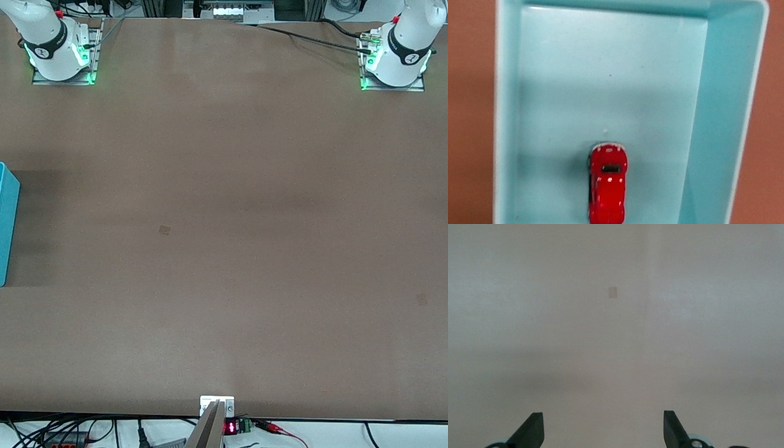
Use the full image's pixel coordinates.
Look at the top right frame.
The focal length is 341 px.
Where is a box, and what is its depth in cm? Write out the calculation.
Position in the image: (732, 125)
Edge pixels: (494, 137), (744, 141)
Span in pixels = sqrt((744 - 494)^2 + (141 - 137)^2) = 250 px
True span ≈ 24.4 cm
Depth = focal length * true span / span in pixels = 341 * 24.4 / 250 = 33.3 cm
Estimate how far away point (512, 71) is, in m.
0.365
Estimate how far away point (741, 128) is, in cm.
33.4
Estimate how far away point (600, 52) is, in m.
0.403
